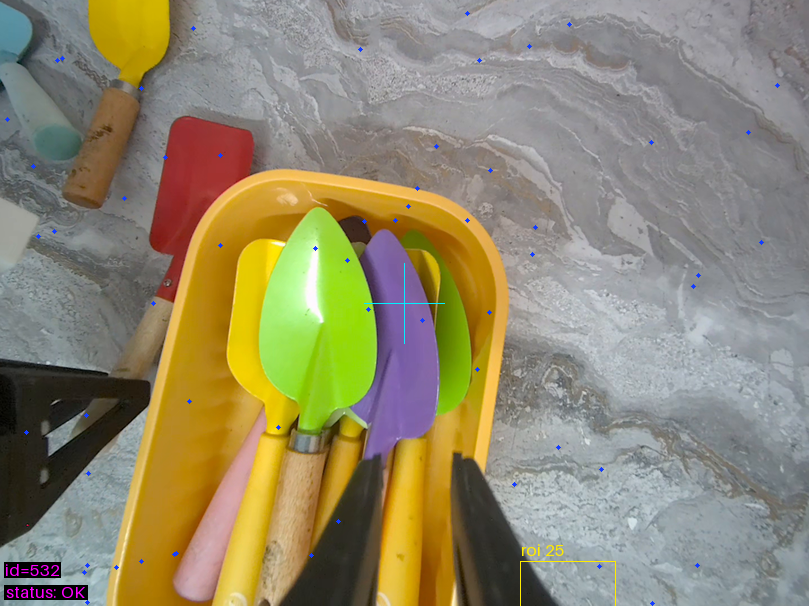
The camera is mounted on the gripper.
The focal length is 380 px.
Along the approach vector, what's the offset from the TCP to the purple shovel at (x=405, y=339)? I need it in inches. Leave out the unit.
3.7
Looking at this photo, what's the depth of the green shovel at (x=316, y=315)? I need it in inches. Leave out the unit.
7.5
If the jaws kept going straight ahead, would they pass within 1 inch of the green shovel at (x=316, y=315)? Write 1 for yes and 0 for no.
0
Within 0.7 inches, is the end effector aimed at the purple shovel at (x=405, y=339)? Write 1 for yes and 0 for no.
0
